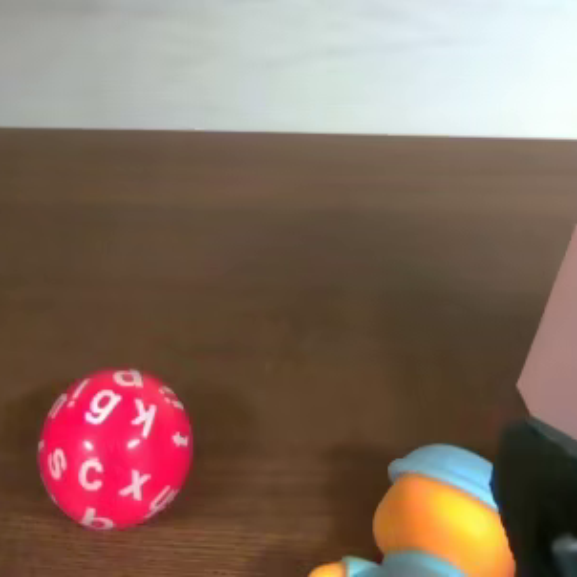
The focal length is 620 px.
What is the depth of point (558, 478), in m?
0.079
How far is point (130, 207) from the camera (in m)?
0.498
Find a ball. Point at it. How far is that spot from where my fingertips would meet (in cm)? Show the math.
Where the fingertips would meet: at (201, 454), depth ≈ 9.5 cm
Ball: at (117, 430), depth ≈ 23.9 cm
Ahead = object depth − fingertip depth = 23.9 − 9.5 = 14.4 cm
Right of the fingertips ≈ -3.4 cm
Down from the fingertips ≈ 4.2 cm
Total distance = √(ahead² + right² + down²) = √(14.4² + (-3.4)² + 4.2²) = 15.4 cm
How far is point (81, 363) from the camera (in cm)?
34.8
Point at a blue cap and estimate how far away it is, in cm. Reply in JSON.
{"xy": [453, 465], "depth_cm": 23.3}
